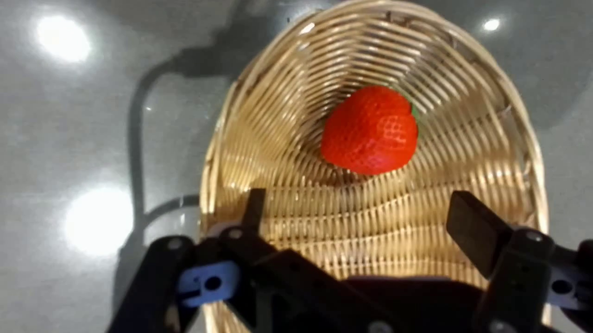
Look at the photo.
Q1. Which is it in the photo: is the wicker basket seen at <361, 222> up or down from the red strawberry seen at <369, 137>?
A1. down

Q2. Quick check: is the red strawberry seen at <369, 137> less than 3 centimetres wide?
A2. no

